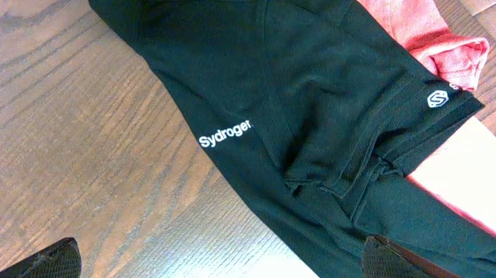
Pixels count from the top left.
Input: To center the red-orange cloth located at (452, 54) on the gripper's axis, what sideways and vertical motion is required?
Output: Right: 0.236 m, up: 0.045 m
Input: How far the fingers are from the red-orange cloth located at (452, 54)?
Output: 0.335 m
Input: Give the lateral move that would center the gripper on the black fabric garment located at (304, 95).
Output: Right: 0.088 m
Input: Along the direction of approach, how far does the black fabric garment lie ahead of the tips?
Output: 0.224 m
